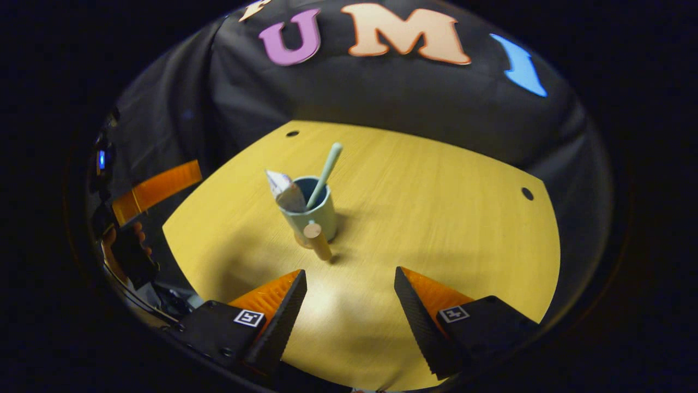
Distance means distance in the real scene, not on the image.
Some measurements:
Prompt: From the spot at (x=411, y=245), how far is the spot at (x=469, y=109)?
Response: 46.3 centimetres

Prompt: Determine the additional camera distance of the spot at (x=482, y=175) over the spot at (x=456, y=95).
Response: 6.9 centimetres

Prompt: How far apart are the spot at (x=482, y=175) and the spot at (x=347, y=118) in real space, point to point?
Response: 49.8 centimetres

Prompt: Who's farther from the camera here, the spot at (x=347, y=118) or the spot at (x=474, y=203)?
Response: The spot at (x=347, y=118)

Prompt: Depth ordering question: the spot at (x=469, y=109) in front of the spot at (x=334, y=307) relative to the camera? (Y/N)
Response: N

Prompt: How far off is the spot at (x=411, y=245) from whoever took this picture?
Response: 29.1 centimetres

